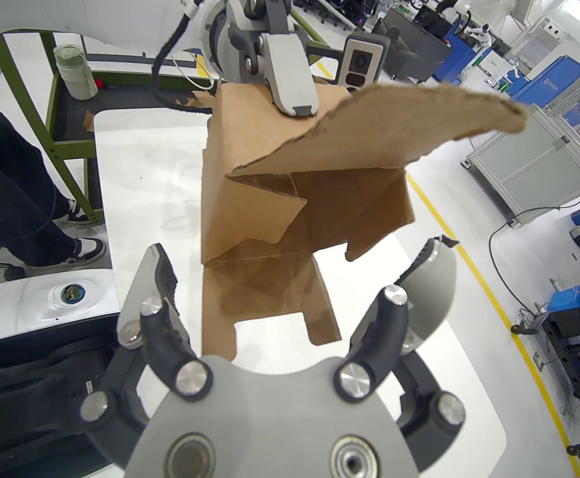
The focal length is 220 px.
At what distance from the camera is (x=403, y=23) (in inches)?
113.30

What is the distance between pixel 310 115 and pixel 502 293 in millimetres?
2487

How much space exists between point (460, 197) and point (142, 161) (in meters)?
2.83

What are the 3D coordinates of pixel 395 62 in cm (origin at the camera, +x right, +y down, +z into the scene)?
(187.1, -267.4, 318.3)

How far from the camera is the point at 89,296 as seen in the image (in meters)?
0.49

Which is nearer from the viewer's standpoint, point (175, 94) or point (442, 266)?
point (442, 266)

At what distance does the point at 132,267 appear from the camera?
1.140 ft

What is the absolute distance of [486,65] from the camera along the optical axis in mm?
4662

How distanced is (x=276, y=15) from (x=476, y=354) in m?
1.94

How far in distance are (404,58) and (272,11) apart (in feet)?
14.29

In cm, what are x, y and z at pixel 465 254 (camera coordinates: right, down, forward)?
(158.3, 18.0, 172.3)

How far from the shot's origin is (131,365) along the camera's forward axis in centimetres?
7.3

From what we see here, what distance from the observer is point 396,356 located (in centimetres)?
6.3

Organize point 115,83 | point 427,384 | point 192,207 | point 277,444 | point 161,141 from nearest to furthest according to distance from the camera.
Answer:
1. point 277,444
2. point 427,384
3. point 192,207
4. point 161,141
5. point 115,83

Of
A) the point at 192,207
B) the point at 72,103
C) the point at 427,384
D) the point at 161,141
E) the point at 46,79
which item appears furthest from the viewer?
the point at 46,79

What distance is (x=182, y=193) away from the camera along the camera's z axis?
43.0cm

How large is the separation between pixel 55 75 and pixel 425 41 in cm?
433.1

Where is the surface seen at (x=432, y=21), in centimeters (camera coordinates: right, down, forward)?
(225.7, -305.4, 276.9)

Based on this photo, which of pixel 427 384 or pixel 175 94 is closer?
pixel 427 384

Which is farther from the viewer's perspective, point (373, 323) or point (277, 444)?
point (373, 323)

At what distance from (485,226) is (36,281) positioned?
3131 mm

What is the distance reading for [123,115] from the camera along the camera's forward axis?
47.1 cm

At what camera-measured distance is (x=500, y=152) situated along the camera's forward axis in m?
2.30
